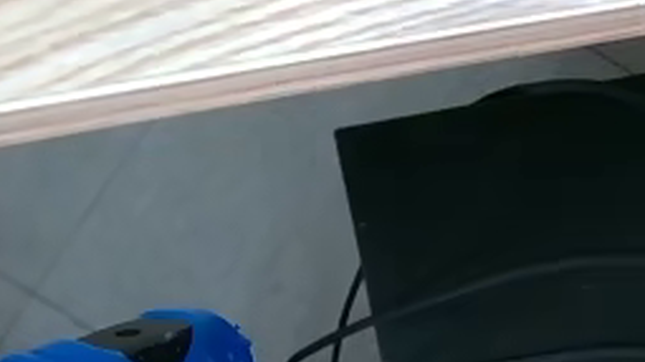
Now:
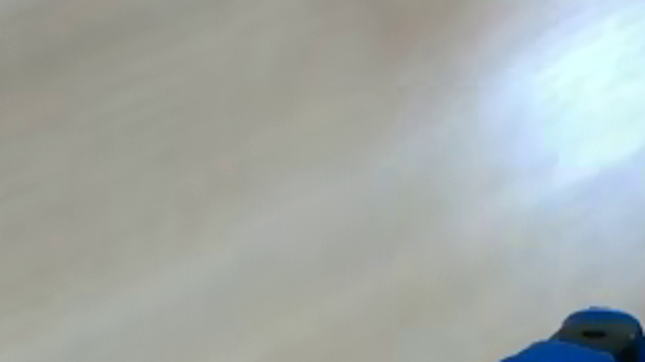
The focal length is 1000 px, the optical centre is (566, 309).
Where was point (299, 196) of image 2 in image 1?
out of view
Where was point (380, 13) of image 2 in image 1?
out of view
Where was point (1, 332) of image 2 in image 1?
out of view
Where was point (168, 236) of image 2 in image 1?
out of view
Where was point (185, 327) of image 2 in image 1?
out of view
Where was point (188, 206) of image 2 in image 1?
out of view
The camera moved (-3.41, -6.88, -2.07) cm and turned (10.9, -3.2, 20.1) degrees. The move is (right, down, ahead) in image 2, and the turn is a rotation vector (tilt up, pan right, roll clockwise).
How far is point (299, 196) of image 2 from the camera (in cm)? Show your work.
Same point in image 1: out of view, so can't triangulate
Depth by eye ≈ 22.4 cm
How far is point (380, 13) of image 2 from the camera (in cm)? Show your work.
Same point in image 1: out of view, so can't triangulate
Depth by eye ≈ 24.0 cm
